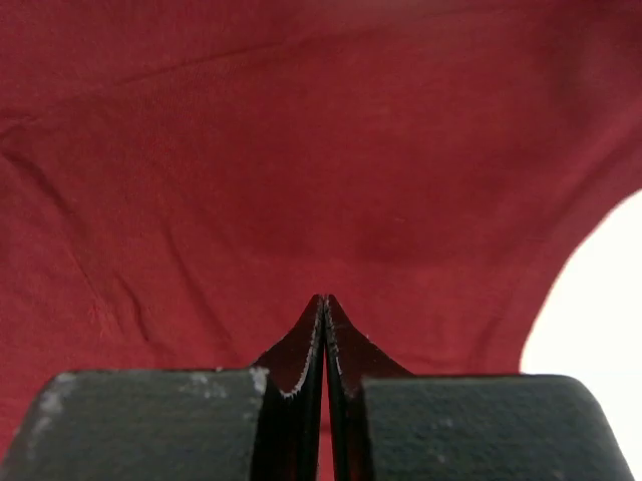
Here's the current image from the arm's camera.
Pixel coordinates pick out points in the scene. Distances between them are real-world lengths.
[INFO] measured distance the spot at pixel (384, 49) to the spot at pixel (261, 295): 11.8 cm
[INFO] depth of the spot at pixel (261, 295): 18.9 cm
[INFO] the spot at pixel (388, 311) z-depth: 19.6 cm
[INFO] how much farther the spot at pixel (422, 285) is than the spot at pixel (542, 96): 4.8 cm
